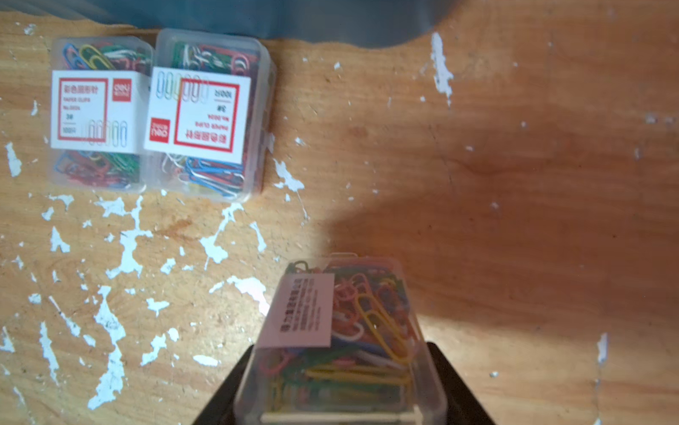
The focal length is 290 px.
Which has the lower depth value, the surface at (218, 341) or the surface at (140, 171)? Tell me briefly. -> The surface at (140, 171) is closer to the camera.
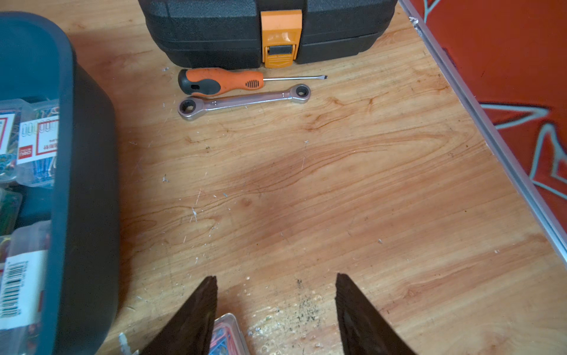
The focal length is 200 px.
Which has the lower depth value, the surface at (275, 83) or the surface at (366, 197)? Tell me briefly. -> The surface at (366, 197) is closer to the camera.
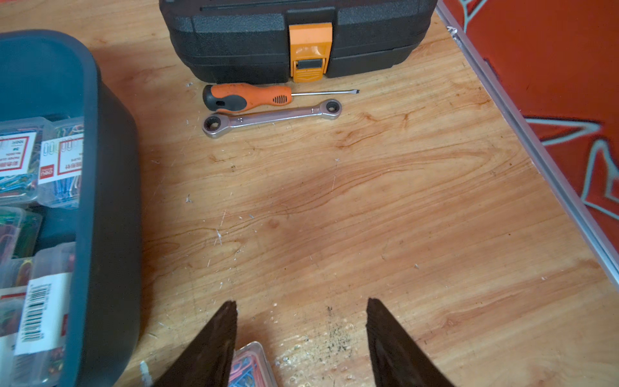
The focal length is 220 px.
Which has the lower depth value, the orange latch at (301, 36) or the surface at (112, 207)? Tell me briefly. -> The surface at (112, 207) is closer to the camera.
